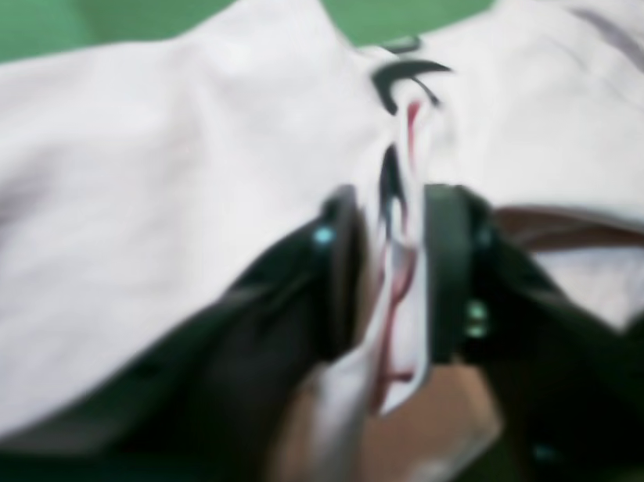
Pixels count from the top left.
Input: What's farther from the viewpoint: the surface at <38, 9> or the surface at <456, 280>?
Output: The surface at <38, 9>
